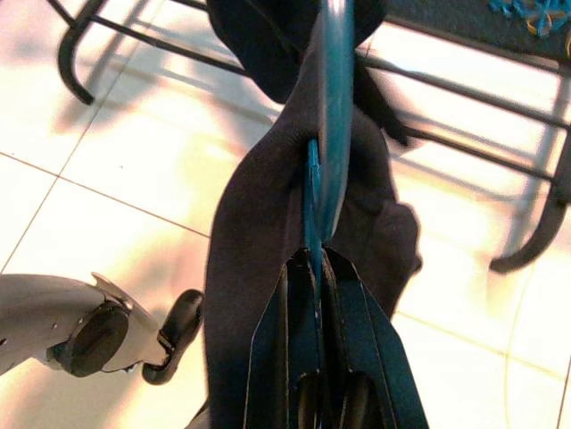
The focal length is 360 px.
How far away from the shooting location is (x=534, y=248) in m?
0.67

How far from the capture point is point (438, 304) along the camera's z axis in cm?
71.8

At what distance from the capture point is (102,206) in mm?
836

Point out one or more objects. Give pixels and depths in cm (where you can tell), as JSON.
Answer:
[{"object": "blue hanger", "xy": [333, 115]}, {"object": "dark garment", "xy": [267, 232], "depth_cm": 13.3}]

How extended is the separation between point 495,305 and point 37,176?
1.02m

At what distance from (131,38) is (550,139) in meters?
1.01

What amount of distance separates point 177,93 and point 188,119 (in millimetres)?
78

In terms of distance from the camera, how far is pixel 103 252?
32.06 inches

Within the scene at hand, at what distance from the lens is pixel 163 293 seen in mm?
760

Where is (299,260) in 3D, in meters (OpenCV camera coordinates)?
(0.004, 0.011, 0.089)

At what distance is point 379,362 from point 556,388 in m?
0.84

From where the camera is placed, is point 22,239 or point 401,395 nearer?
point 401,395

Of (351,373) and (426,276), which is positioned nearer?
(351,373)

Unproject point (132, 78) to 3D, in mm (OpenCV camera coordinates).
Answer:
(-376, -334, 915)

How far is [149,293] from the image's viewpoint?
76.2cm

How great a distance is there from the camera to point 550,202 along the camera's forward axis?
68.1cm

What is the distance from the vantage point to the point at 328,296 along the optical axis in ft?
0.26

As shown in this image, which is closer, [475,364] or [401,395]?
[401,395]
